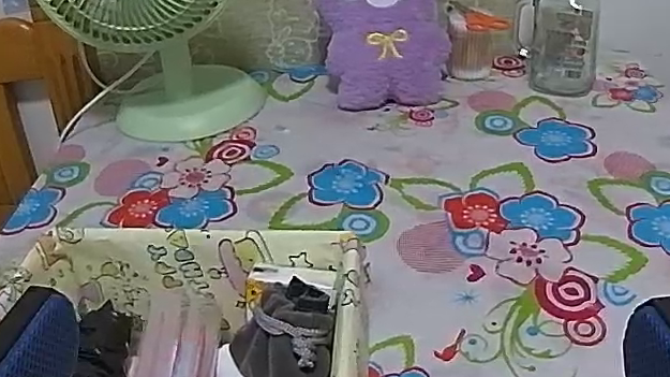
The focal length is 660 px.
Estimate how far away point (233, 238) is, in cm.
37.0
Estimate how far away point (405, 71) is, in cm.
71.6
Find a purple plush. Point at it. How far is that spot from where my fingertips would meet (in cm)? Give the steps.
Where the fingertips would meet: at (345, 276), depth ≈ 13.1 cm
Purple plush: at (390, 44), depth ≈ 71.0 cm
Forward = object depth - fingertip depth = 71.0 - 13.1 = 57.9 cm
Right of the fingertips ≈ 4.8 cm
Down from the fingertips ≈ -9.9 cm
Distance = sqrt(forward^2 + right^2 + down^2) = sqrt(57.9^2 + 4.8^2 + (-9.9)^2) = 58.9 cm
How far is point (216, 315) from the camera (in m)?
0.39
